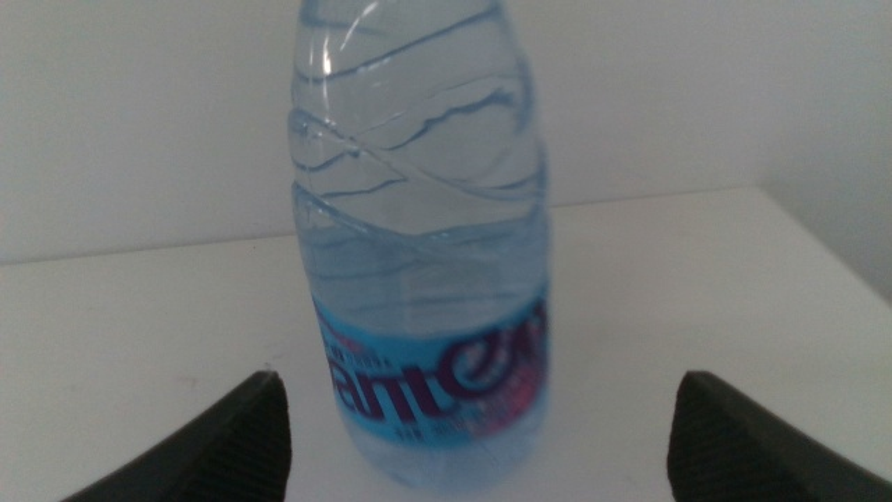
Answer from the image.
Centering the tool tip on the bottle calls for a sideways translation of 0.6cm left.
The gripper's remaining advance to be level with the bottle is 2.7cm.
